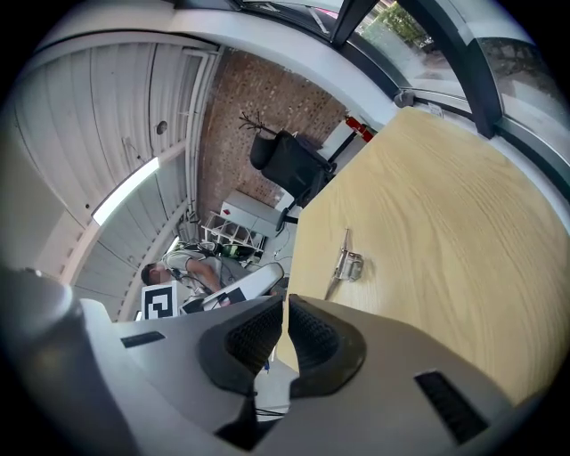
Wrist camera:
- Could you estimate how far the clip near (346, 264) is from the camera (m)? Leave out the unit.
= 0.257
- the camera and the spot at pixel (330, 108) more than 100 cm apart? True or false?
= true
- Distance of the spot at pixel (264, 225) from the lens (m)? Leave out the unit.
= 3.253
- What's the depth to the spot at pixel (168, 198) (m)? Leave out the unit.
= 2.687
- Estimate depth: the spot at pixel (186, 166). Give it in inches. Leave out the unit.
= 91.7
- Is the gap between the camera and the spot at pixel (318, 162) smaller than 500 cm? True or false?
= true
